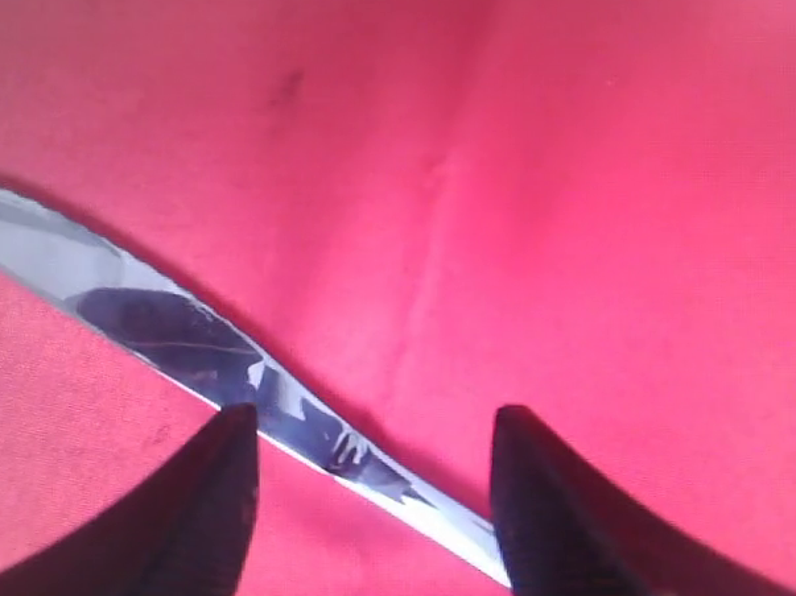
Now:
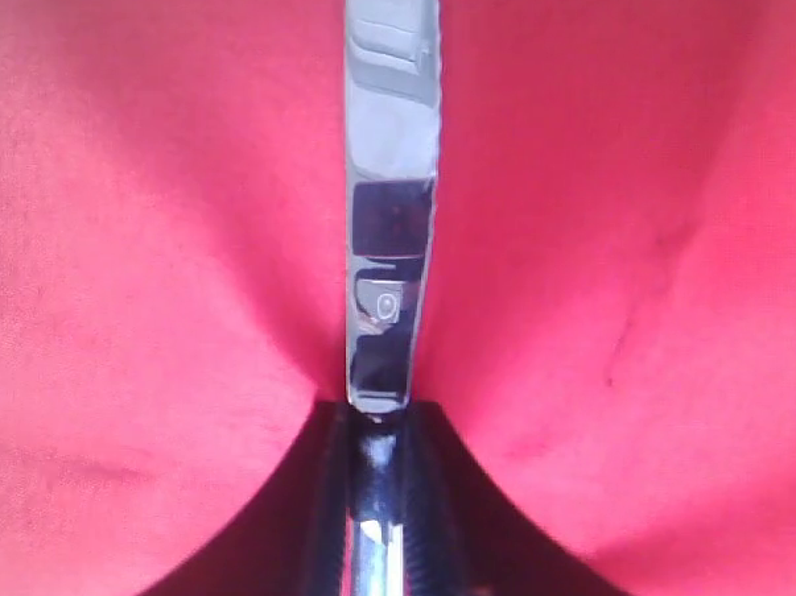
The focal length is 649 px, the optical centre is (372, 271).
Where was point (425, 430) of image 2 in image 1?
on the gripper
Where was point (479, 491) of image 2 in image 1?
on the gripper
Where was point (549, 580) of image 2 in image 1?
on the gripper
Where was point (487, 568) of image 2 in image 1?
on the gripper
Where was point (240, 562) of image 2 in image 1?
on the gripper
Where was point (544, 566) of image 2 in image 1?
on the gripper
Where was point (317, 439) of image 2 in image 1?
on the gripper
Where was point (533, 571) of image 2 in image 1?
on the gripper
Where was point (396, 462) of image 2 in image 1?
on the gripper
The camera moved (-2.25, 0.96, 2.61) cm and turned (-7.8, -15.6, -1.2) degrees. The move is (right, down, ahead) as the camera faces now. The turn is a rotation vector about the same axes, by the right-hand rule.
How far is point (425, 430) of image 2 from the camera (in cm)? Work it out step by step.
Match in image 1: it moves with the camera, so can't triangulate
Depth by eye: about 10.2 cm
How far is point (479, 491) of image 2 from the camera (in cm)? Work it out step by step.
Match in image 1: it moves with the camera, so can't triangulate
Depth by eye: about 8.6 cm
